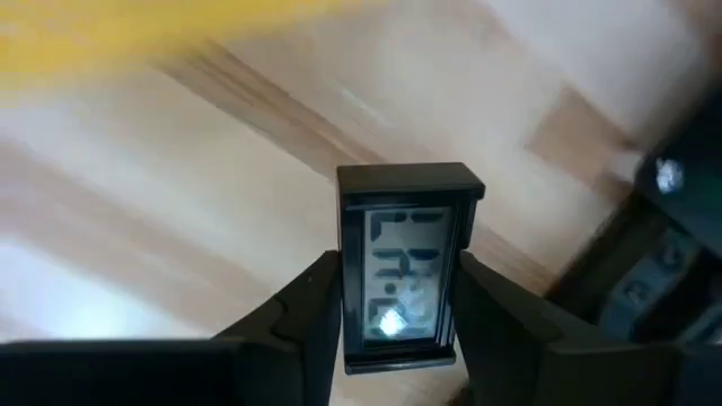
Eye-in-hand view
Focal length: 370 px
Question: Can you see whether the spot at pixel [94, 42] or the small black digital clock at [402, 265] is farther from the camera?
Answer: Looks like the spot at pixel [94, 42].

Question: The spot at pixel [660, 79] is how far from the camera, in m? No need to be exact.
Answer: Approximately 0.15 m.

Question: Could you estimate how far the spot at pixel [219, 265] is from the camera, in m? No need to be exact.
Answer: 0.16 m.

Question: What's the range from the camera to the spot at pixel [95, 193], in m? No need to be exact.
Answer: 0.14 m from the camera.

Question: For the log: distance between the small black digital clock at [402, 265] and the spot at pixel [677, 122], in m? No need to be exact.
Answer: About 0.15 m apart.

Question: what depth is the spot at pixel [504, 147] at
[m] No need to be exact.
Answer: Estimated at 0.15 m.

Question: For this image, determine the depth of the spot at pixel [219, 130]. [m] No need to be exact.
Answer: That's 0.14 m.

